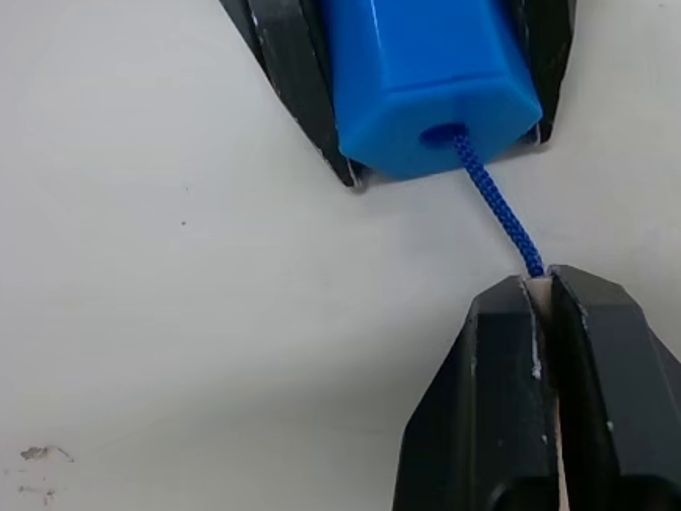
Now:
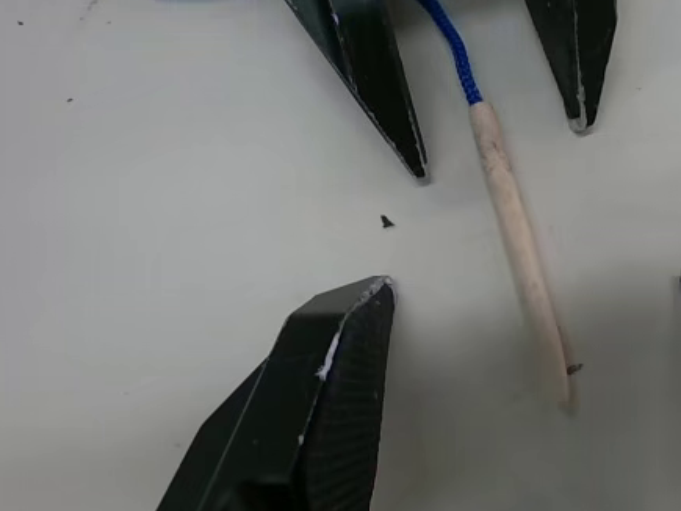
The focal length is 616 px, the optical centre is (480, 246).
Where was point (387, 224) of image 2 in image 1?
moved
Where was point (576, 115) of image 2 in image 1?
moved
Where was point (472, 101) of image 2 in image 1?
moved
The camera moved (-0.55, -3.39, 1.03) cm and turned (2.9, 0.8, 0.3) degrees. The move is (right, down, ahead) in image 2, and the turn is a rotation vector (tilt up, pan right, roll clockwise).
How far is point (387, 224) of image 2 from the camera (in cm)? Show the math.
Same point in image 1: it moved, so can't triangulate
Depth ≈ 10.7 cm
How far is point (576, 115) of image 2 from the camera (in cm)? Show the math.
Same point in image 1: it moved, so can't triangulate
Depth ≈ 11.0 cm
